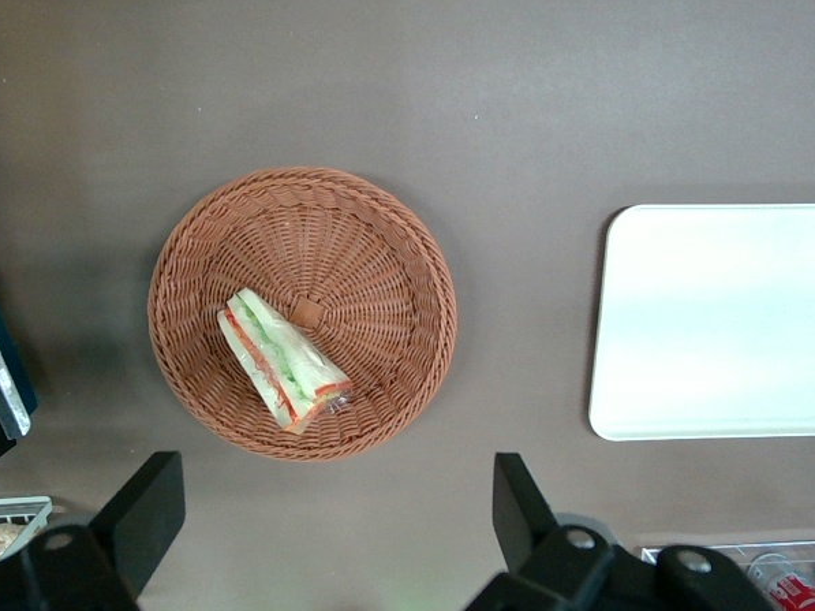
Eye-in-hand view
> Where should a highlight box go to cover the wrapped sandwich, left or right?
left
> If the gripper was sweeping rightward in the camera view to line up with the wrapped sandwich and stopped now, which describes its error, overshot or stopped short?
overshot
